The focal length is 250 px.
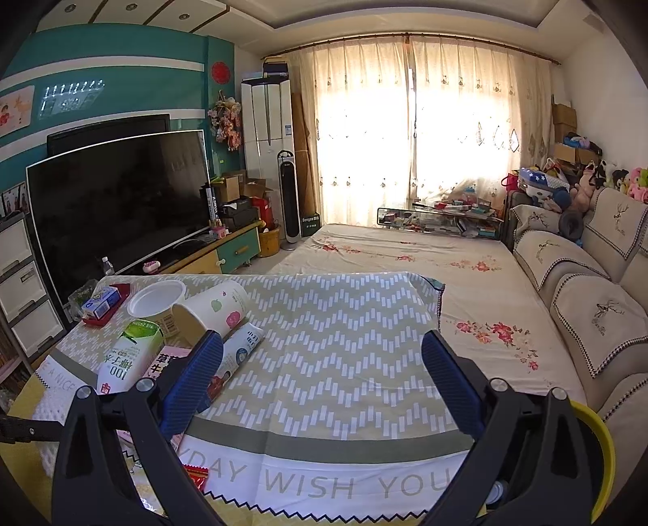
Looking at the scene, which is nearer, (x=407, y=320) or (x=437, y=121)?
(x=407, y=320)

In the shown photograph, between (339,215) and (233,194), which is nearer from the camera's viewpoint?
(233,194)

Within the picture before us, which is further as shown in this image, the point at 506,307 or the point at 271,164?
the point at 271,164

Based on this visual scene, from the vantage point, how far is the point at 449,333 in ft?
3.170

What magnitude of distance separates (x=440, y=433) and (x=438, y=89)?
276.3cm

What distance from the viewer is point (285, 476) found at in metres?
0.138

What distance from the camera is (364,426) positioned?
0.584ft

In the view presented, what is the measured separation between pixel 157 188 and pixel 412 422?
1.906 m

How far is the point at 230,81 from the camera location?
1967 mm

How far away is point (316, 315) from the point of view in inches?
12.51

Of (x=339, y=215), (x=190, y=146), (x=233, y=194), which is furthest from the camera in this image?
(x=339, y=215)

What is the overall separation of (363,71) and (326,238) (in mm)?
1881

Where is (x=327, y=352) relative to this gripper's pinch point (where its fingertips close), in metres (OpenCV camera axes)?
(0.005, 0.060, 0.135)

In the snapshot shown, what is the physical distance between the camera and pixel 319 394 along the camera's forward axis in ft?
0.698

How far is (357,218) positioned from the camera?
108.94 inches

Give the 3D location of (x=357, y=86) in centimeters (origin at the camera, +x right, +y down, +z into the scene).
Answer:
(38.2, -190.0, 214.0)

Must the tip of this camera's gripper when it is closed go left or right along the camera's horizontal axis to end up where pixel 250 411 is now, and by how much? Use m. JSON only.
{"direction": "left", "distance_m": 0.066}

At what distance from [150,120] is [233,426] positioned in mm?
2004

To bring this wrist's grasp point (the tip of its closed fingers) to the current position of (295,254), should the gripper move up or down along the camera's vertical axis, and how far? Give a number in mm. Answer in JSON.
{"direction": "up", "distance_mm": 112}

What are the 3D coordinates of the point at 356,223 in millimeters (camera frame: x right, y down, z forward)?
(390, -469, 2767)

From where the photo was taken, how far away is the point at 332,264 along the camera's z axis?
65.22 inches

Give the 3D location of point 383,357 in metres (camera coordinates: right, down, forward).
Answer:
(0.066, 0.100, 0.248)

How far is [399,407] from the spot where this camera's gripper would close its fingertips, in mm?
131

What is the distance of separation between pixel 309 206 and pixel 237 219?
3.309 ft

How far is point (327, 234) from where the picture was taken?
2268 millimetres

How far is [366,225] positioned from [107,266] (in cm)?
244.1

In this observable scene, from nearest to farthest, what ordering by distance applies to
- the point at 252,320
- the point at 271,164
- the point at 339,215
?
the point at 252,320
the point at 271,164
the point at 339,215
